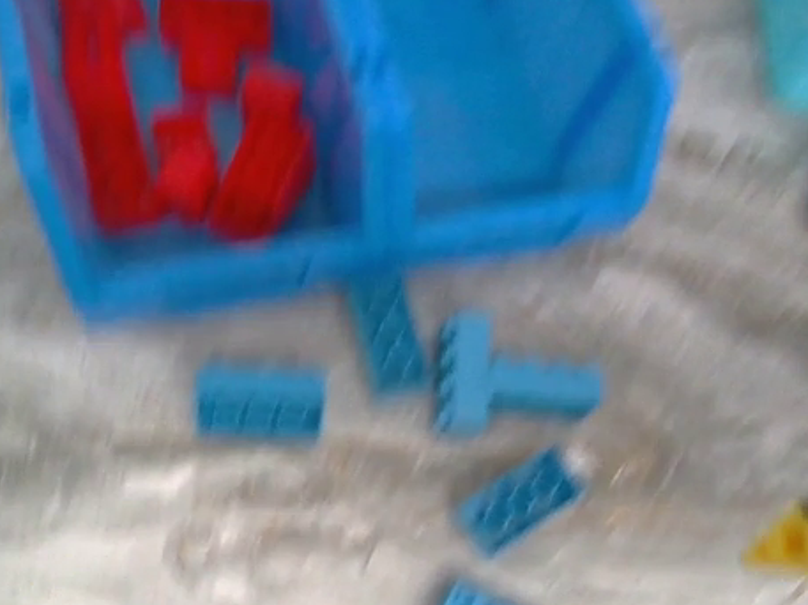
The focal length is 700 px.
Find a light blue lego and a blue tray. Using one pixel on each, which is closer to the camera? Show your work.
Light blue lego: at (273, 405), depth ~ 34.8 cm
Blue tray: at (490, 110), depth ~ 45.2 cm
Comparison: 34.8 < 45.2
Closer to the camera: light blue lego
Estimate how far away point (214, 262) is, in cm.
33.1
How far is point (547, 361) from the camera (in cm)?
41.2
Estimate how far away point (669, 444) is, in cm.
41.1
